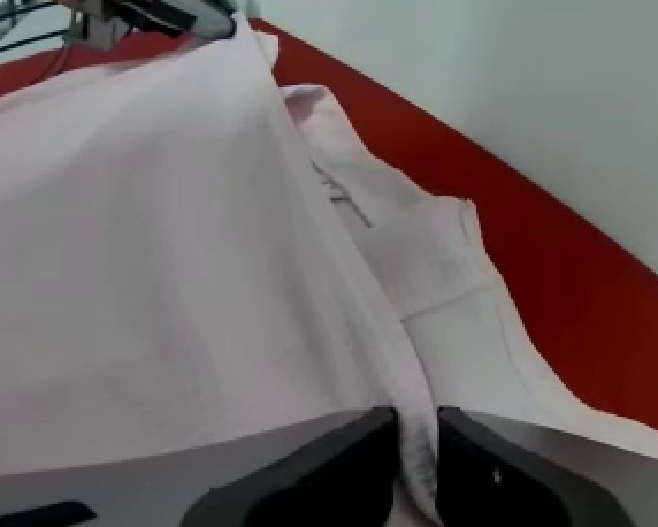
Taking depth into account, pixel (440, 28) and pixel (176, 44) are forty-six centimetres apart.
From the look of it, pixel (530, 373) is twelve centimetres from the camera.
The depth of pixel (456, 26) is twenty-six centimetres.
